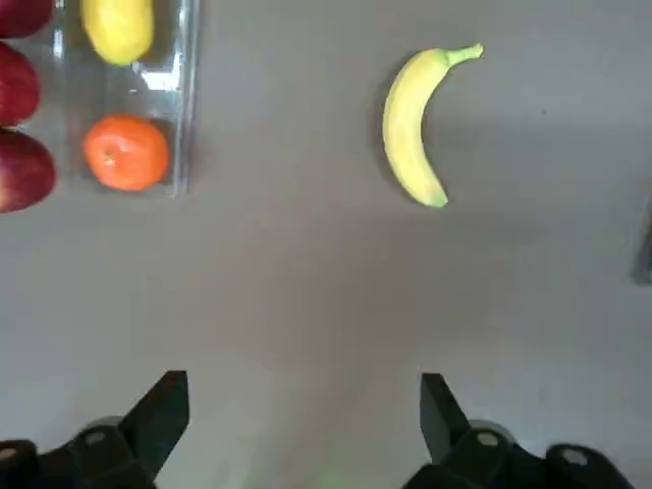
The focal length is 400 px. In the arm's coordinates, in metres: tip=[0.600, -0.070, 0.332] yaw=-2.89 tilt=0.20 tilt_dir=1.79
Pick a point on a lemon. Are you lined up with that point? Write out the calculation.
Lemon: pixel (115, 25)
Where the gripper would land: (326, 202)
Offset right in the image: about -0.181 m
Offset up in the image: about 0.177 m
Image right, in the arm's axes = (cos(yaw), sin(yaw)) = (cos(-2.89), sin(-2.89)) = (-0.969, -0.249)
Image up, in the arm's axes = (-sin(yaw), cos(yaw)) = (0.249, -0.969)
Move = offset right * image right + offset up * image up = -0.181 * (-0.969, -0.249) + 0.177 * (0.249, -0.969) = (0.219, -0.126) m
Goal = tip + move = (0.600, -0.070) + (0.219, -0.126) = (0.819, -0.196) m
Distance to move = sqrt(0.219^2 + (-0.126)^2) = 0.253 m
Lined up (within 0.02 m)? 0.253 >= 0.02, so no
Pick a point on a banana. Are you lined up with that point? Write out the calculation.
Banana: pixel (415, 123)
Where the gripper would land: (326, 202)
Offset right in the image: about 0.094 m
Offset up in the image: about 0.090 m
Image right, in the arm's axes = (cos(yaw), sin(yaw)) = (cos(-2.89), sin(-2.89)) = (-0.969, -0.249)
Image up, in the arm's axes = (-sin(yaw), cos(yaw)) = (0.249, -0.969)
Move = offset right * image right + offset up * image up = 0.094 * (-0.969, -0.249) + 0.090 * (0.249, -0.969) = (-0.069, -0.111) m
Goal = tip + move = (0.600, -0.070) + (-0.069, -0.111) = (0.531, -0.181) m
Distance to move = sqrt((-0.069)^2 + (-0.111)^2) = 0.131 m
Lined up (within 0.02 m)? 0.131 >= 0.02, so no
